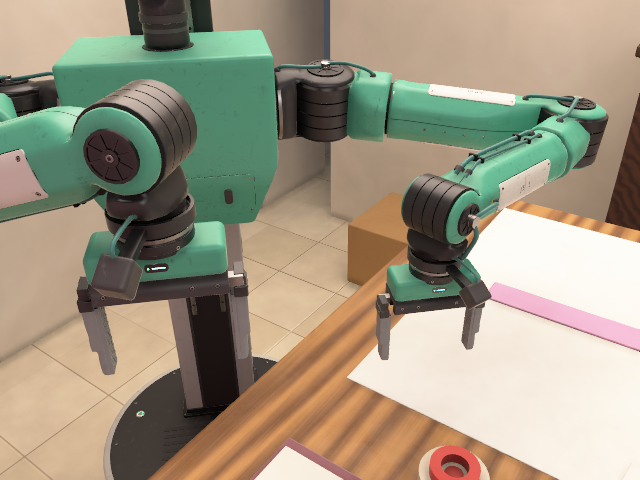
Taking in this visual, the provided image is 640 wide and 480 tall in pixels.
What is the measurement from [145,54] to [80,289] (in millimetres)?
520

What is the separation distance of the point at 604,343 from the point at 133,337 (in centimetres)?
168.4

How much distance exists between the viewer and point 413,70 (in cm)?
238.1

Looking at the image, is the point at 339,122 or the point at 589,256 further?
the point at 589,256

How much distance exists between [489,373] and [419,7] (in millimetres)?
1727

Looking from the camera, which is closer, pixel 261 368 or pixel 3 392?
pixel 261 368

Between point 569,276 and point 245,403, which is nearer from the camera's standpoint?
point 245,403

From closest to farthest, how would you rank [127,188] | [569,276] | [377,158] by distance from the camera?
1. [127,188]
2. [569,276]
3. [377,158]

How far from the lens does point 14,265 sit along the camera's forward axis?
2007 millimetres

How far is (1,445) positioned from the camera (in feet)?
5.755

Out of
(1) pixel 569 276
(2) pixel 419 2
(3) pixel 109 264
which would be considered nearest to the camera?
(3) pixel 109 264

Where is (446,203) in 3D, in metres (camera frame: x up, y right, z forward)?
(0.041, 0.142, 0.652)

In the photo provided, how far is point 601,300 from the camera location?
1109mm

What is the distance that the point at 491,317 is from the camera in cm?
106.8

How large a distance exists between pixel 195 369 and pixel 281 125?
73.3 centimetres

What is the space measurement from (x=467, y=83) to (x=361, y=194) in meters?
0.768

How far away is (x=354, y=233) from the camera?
2.340 m

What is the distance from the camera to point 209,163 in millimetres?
942

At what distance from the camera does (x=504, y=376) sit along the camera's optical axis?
3.074ft

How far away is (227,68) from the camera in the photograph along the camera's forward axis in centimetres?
87.2

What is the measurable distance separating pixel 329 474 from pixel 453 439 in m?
0.192

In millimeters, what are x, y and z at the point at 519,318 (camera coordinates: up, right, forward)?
(-144, 365, 1065)

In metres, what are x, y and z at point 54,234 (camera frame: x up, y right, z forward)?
(0.020, -0.959, 2.101)
